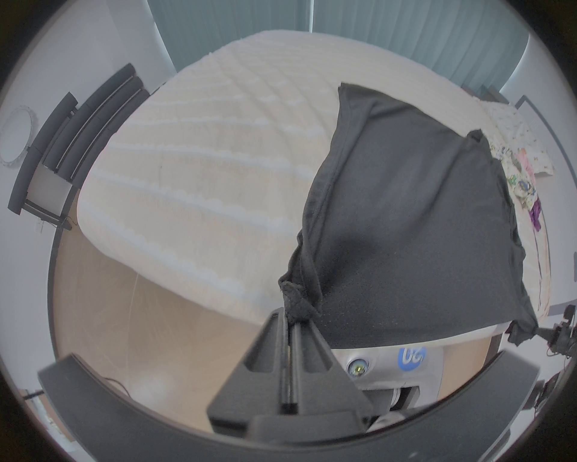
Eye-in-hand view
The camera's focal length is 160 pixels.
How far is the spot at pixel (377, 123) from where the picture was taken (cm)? 19.9 cm
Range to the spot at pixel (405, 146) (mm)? 186 mm
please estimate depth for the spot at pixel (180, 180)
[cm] 18.3 cm
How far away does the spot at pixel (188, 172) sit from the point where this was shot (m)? 0.187 m
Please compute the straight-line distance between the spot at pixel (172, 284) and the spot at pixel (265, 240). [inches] 5.1 in
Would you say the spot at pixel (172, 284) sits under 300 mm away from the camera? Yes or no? Yes
